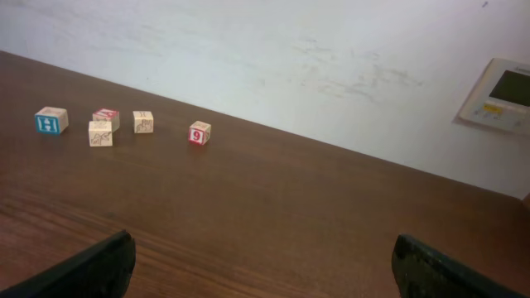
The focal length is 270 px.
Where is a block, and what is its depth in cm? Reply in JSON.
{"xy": [52, 116], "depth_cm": 40.3}
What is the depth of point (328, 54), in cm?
54.6
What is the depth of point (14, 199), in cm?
29.4
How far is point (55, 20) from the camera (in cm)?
60.6
